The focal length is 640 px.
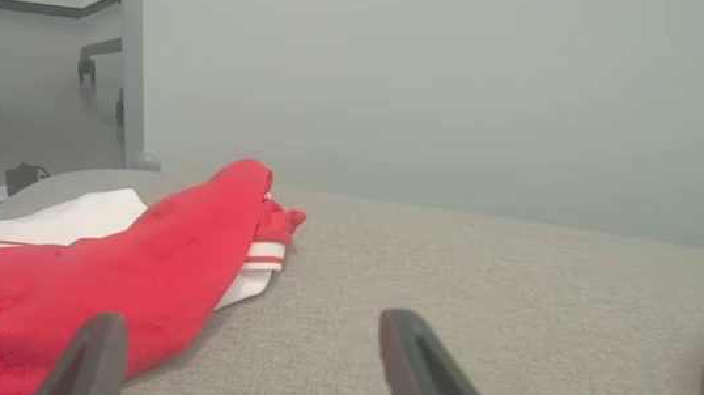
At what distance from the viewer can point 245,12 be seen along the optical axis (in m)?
0.829

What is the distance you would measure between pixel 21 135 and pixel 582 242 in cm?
156.7

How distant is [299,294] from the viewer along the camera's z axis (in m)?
0.402

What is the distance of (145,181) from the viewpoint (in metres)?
0.593

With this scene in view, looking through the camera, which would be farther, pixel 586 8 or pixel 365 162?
pixel 365 162

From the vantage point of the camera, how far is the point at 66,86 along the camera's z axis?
2.068 meters

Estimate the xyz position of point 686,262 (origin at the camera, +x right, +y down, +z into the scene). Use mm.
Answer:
(258, 52, 531)

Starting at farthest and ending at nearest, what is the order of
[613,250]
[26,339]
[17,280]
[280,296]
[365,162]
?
[365,162], [613,250], [280,296], [17,280], [26,339]

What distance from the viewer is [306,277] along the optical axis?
0.421 meters

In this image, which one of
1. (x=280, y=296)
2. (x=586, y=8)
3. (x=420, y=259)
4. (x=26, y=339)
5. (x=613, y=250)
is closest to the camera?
(x=26, y=339)

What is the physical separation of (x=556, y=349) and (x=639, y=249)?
19.9 cm

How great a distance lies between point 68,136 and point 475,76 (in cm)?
127.2

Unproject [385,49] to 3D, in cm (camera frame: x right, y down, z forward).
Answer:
(3.8, -17.9, 83.1)

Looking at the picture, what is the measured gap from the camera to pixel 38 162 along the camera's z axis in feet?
5.045

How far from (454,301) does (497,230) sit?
13.3 centimetres

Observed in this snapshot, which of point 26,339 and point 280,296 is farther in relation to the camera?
point 280,296

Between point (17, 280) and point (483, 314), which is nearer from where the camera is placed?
point (17, 280)

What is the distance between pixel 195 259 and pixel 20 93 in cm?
191.6

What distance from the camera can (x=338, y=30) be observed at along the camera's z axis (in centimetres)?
82.6

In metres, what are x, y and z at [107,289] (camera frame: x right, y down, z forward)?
(-0.124, 0.046, 0.314)

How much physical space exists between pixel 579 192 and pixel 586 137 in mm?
74

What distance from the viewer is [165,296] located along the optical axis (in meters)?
0.323

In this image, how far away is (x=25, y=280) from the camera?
323 mm
